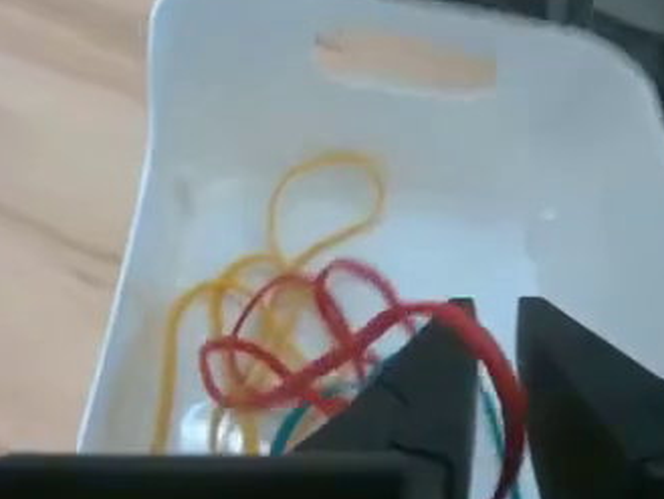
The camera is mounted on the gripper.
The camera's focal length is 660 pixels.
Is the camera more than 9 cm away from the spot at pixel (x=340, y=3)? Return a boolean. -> True
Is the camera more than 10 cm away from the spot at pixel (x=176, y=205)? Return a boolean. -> True
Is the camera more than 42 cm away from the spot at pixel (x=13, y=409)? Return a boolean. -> False
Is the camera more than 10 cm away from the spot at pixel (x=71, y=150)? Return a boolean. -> True
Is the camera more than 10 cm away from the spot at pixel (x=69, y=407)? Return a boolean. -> True
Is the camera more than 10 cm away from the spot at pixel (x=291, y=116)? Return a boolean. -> True
